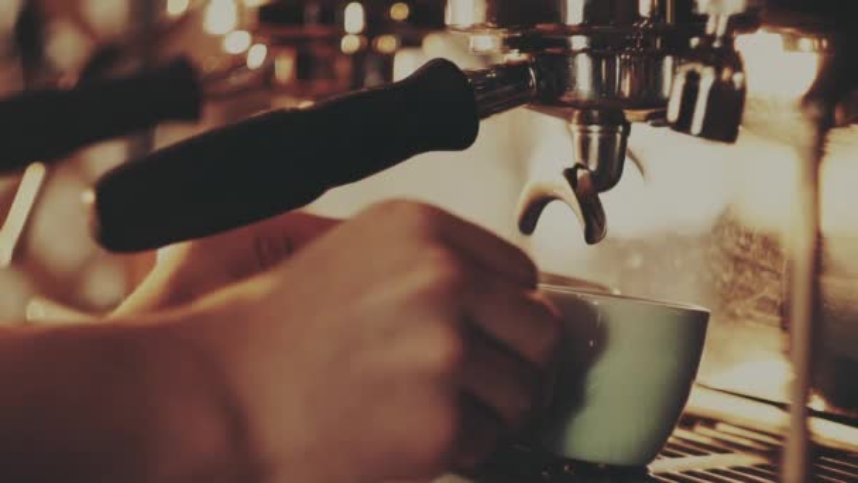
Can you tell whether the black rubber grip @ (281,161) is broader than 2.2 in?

no

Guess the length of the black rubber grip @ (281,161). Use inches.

I'd put the black rubber grip @ (281,161) at 4.5 in.

